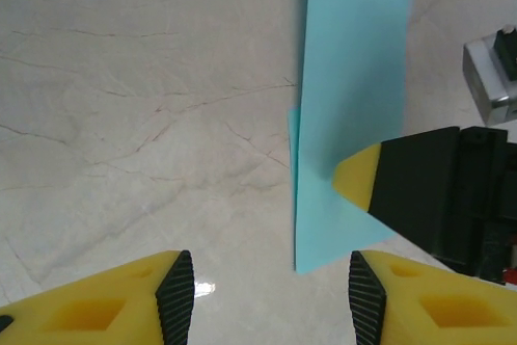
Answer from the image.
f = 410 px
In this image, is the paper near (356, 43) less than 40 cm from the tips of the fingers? Yep.
